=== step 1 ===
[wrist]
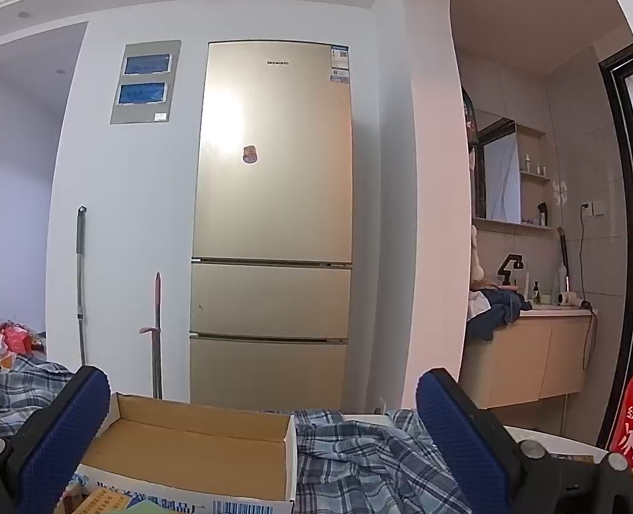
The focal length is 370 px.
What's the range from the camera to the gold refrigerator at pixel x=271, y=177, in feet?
Looks like 3.8 feet.
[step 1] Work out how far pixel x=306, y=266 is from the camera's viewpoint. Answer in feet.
About 3.8 feet from the camera.
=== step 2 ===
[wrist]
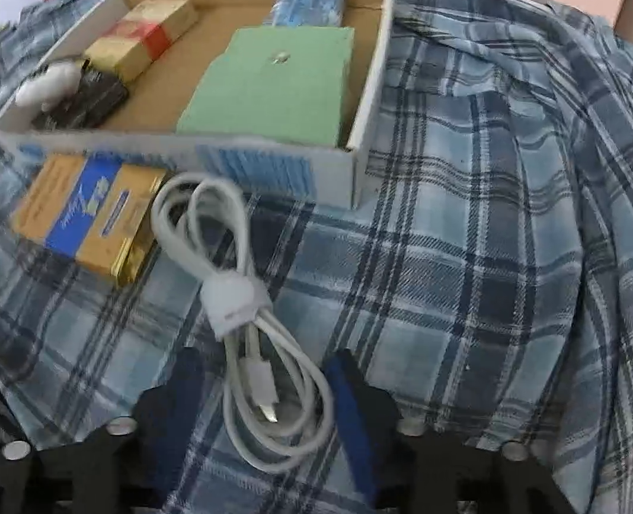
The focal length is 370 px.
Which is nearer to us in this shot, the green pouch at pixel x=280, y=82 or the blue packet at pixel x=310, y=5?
The green pouch is closer.
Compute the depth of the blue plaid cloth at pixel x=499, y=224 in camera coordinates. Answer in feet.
That's 0.5 feet.
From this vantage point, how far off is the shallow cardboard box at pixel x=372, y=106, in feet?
It's roughly 0.4 feet from the lens.
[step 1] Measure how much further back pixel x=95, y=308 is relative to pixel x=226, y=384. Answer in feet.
It's 1.4 feet deeper.
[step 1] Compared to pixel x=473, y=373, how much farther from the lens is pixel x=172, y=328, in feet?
I'd say 0.8 feet.
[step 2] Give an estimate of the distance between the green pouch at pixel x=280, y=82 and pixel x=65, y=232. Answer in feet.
0.4 feet or so.
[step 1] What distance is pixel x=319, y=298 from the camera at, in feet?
About 3.8 feet.
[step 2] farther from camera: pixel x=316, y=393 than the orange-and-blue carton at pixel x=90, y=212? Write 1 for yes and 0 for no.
0
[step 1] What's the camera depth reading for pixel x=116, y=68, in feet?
Its depth is about 5.2 feet.
